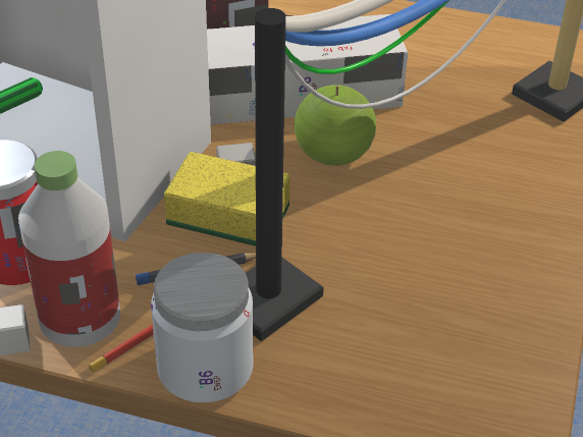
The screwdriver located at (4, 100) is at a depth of one thousand one hundred four millimetres.
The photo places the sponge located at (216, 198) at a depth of nine hundred ninety-four millimetres.
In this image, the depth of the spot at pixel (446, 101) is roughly one thousand one hundred sixty-six millimetres.
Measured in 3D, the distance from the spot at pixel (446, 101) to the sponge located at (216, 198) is three hundred one millimetres.
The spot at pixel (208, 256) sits eight hundred fifty-seven millimetres from the camera.
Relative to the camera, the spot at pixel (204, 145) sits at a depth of one thousand ninety-eight millimetres.
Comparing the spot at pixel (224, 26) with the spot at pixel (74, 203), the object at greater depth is the spot at pixel (224, 26).
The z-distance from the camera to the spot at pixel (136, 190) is nine hundred ninety-five millimetres.
